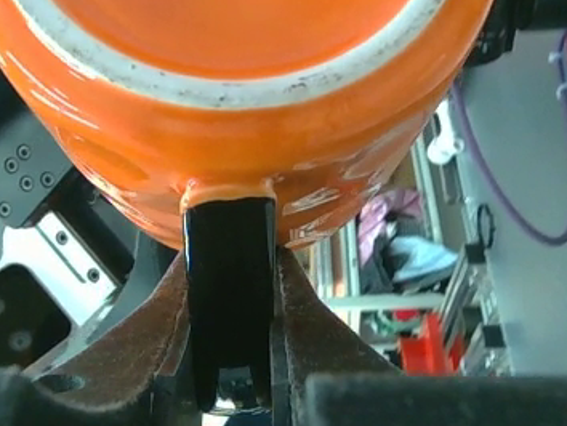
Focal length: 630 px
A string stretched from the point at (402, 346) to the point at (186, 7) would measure 42.9 inches.
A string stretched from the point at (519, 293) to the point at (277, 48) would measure 27.7 inches.
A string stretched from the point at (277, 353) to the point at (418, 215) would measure 88.7 inches.
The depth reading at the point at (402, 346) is 44.0 inches.
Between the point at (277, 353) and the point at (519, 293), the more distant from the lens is the point at (519, 293).
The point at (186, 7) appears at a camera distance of 3.3 inches.
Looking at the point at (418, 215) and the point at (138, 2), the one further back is the point at (418, 215).
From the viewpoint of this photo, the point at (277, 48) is 3.2 inches away.
